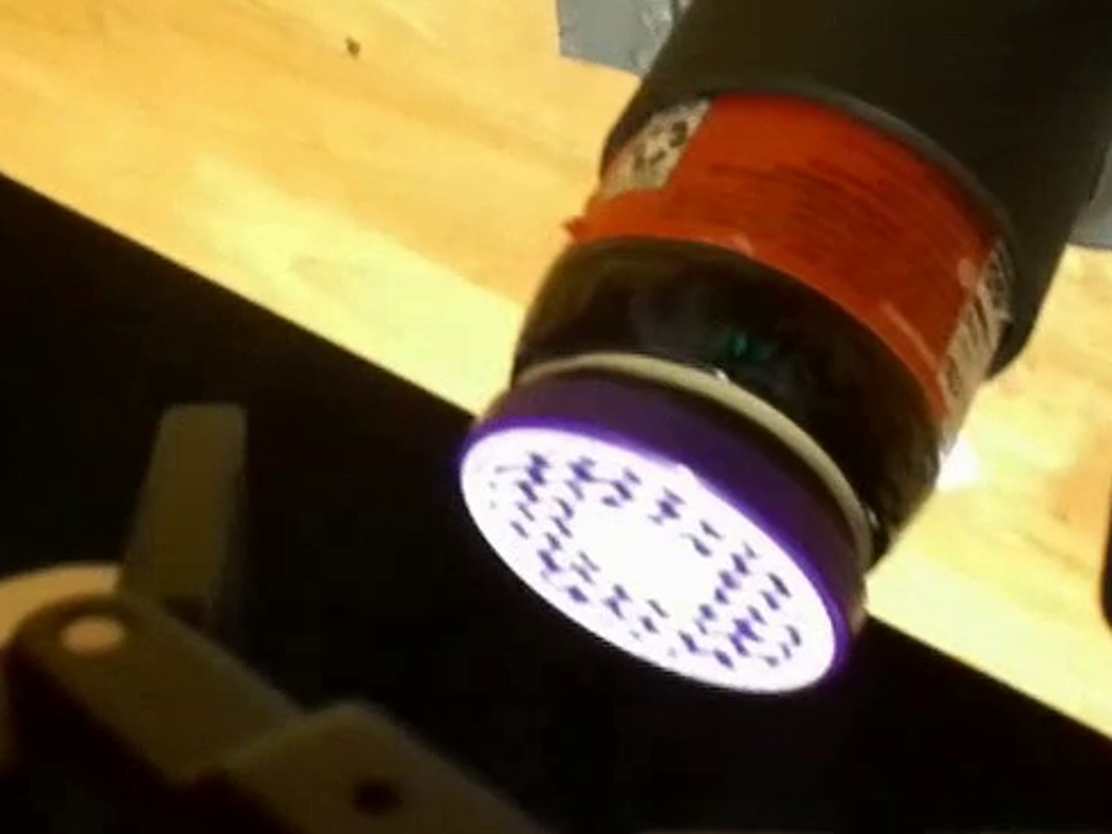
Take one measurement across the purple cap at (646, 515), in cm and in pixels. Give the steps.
Real span ~ 6.3 cm
Opposite edges: (473, 429), (853, 619)
Span in pixels = sqrt((853 - 473)**2 + (619 - 429)**2) = 425 px
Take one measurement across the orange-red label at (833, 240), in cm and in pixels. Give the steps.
Real span ~ 6.8 cm
Opposite edges: (630, 137), (1000, 326)
Span in pixels = sqrt((1000 - 630)**2 + (326 - 137)**2) = 415 px
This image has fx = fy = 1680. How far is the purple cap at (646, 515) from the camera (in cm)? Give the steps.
Distance = focal length * real span / span in pixels = 1680 * 6.3 / 425 = 24.9 cm
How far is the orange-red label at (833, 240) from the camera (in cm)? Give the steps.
Distance = focal length * real span / span in pixels = 1680 * 6.8 / 415 = 27.5 cm
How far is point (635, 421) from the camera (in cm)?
24.4
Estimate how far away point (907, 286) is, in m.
0.26
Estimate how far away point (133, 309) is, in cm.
91.7
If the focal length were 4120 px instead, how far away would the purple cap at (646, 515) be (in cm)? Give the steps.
Distance = focal length * real span / span in pixels = 4120 * 6.3 / 425 = 61.1 cm
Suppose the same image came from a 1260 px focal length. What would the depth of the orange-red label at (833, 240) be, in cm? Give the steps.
Distance = focal length * real span / span in pixels = 1260 * 6.8 / 415 = 20.6 cm
